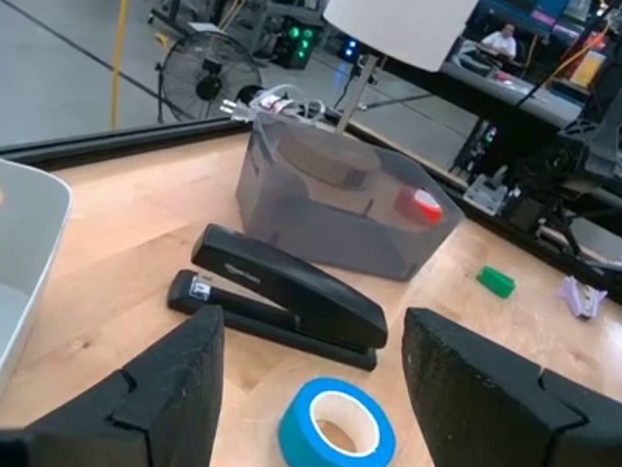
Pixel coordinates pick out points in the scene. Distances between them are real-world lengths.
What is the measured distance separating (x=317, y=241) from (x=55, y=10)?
4255mm

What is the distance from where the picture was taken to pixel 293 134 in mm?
539

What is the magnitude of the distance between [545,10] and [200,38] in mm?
1963

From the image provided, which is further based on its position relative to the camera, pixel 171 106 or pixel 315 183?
pixel 171 106

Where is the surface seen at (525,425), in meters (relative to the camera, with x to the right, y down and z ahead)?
(0.027, 0.025, 0.067)

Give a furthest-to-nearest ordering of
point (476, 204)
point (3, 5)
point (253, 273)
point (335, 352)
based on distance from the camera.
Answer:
1. point (3, 5)
2. point (476, 204)
3. point (335, 352)
4. point (253, 273)

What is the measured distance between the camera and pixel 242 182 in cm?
49.8

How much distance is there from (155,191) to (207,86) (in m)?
2.563

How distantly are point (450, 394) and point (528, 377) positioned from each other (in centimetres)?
1.5

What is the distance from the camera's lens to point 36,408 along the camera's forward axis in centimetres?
23.4

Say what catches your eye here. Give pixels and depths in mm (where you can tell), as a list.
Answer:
- blue tape roll [337, 435]
- black stapler [283, 300]: 337 mm

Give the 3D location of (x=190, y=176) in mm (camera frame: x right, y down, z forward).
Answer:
(-124, -59, 504)

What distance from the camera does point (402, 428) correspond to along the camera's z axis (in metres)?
0.333

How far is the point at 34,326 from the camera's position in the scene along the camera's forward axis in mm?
273

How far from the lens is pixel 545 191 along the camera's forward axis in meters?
0.727

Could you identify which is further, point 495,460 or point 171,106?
point 171,106

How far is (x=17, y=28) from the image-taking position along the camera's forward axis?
10.813ft

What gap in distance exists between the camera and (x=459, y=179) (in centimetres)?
88.6
